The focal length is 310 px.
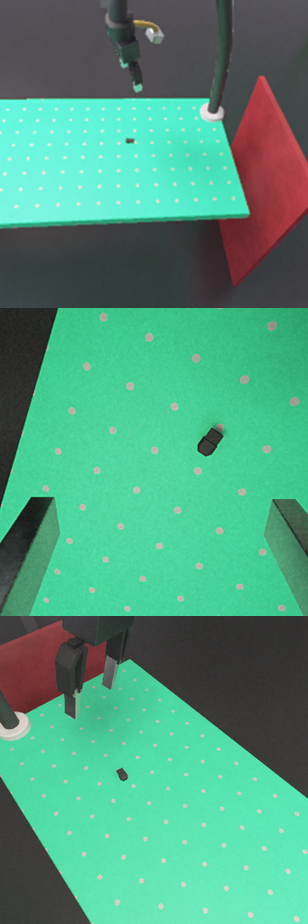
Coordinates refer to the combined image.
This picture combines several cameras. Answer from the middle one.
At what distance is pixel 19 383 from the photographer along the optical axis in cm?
124.0

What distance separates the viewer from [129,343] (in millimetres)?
365

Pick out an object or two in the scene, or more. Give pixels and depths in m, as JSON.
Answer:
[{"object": "plug", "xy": [209, 442], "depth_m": 0.360}]

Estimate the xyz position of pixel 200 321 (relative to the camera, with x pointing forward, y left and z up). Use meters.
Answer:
(0.345, -0.051, 0.154)

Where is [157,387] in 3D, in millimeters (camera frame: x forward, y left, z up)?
(371, -4, 88)

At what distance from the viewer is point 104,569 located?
44.7cm

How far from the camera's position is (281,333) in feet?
1.096

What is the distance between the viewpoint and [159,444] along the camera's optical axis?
38.7cm

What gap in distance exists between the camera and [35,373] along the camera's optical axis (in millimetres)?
1218

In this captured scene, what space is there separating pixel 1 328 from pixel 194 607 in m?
1.234

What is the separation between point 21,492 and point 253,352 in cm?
35.3

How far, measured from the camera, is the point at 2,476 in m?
1.360

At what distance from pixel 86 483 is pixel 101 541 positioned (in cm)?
8.6

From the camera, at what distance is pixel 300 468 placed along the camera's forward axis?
0.363 m
